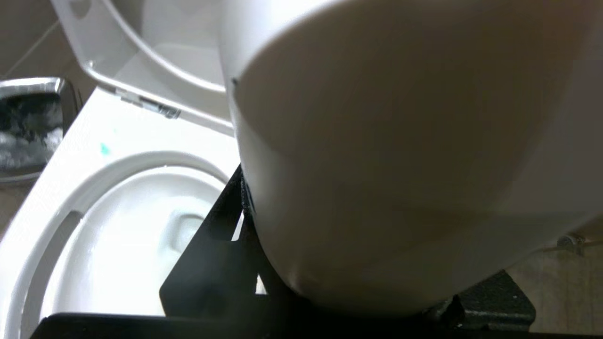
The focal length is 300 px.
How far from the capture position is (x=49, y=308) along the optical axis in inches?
16.94
